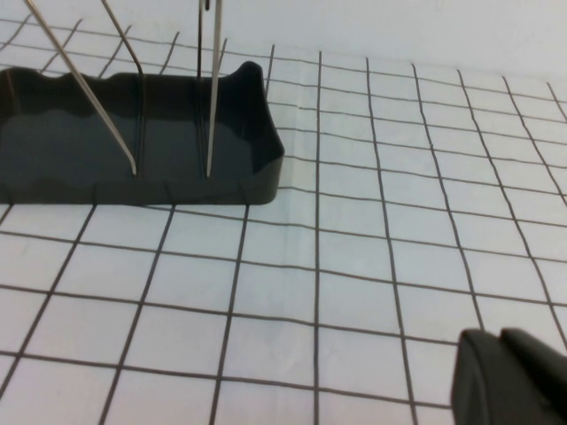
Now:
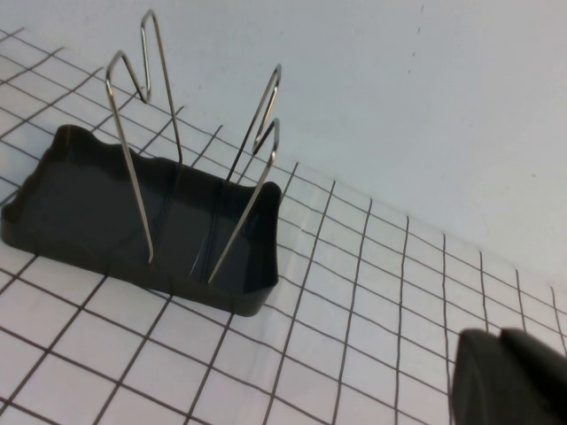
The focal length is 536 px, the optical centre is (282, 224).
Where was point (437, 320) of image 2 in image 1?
[476, 153]
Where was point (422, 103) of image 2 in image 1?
out of view
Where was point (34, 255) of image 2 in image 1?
[9, 205]
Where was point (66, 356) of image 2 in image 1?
[72, 292]
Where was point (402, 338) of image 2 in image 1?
[444, 179]
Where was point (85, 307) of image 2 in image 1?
[80, 240]
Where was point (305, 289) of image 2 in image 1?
[321, 162]
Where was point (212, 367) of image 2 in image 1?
[241, 261]
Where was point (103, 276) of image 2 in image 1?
[91, 206]
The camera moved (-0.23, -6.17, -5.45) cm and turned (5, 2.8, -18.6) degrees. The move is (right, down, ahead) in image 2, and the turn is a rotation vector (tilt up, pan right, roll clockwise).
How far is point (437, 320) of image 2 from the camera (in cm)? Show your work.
Match in image 1: (476, 153)
Lens distortion: small
Corrected for the turn = (476, 153) rotated by (-5, -2.8, 18.6) degrees = (452, 260)
Parallax in y = 260 - 320 = -60 px
Pixels from centre = 260 - 224 = 36 px
Depth = (focal length * move down - pixels from centre * move ahead) / parallax = (536 * (-6.17) - 36 * (-5.45)) / (-60) = (-3307.12 - (-196.2)) / (-60) = -3110.92 / (-60) = 51.8 cm
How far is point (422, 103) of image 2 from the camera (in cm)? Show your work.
Match in image 1: out of view, so can't triangulate
Depth ≈ 56.5 cm
